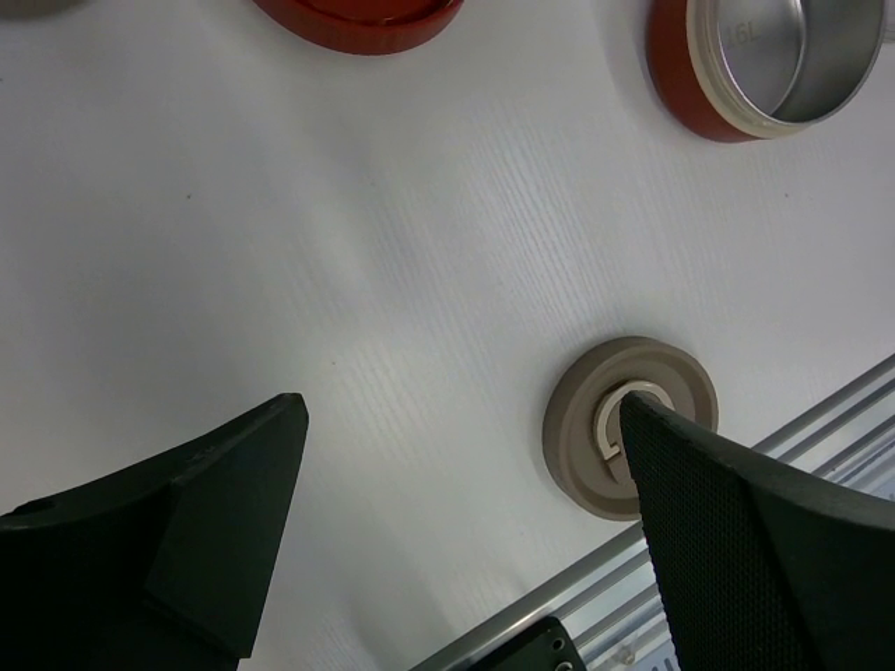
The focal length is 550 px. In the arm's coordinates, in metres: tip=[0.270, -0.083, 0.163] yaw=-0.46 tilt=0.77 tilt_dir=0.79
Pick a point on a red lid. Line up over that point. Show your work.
Red lid: pixel (353, 27)
Going straight down, the gripper lands at: (380, 333)
Offset right in the image ≈ -0.014 m
Offset up in the image ≈ 0.132 m
Image right, in the arm's axes = (cos(yaw), sin(yaw)) = (cos(-0.46), sin(-0.46)) = (0.896, -0.444)
Image up, in the arm's axes = (-sin(yaw), cos(yaw)) = (0.444, 0.896)
Move = offset right × image right + offset up × image up = -0.014 × (0.896, -0.444) + 0.132 × (0.444, 0.896) = (0.046, 0.124) m
Goal = tip + move = (0.270, -0.083) + (0.046, 0.124) = (0.316, 0.041) m
Distance to move = √(0.046² + 0.124²) = 0.132 m
Lined up to begin with (within 0.02 m)? 0.132 ≥ 0.02, so no
